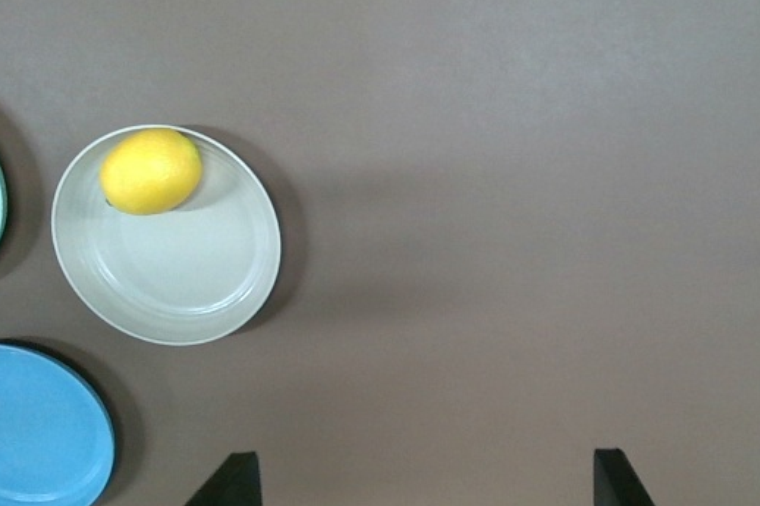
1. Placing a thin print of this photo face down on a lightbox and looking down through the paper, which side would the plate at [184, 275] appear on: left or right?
Right
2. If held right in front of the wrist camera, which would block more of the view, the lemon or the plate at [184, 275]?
The plate
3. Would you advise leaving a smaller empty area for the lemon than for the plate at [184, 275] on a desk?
Yes
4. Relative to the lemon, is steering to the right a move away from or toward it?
Away from
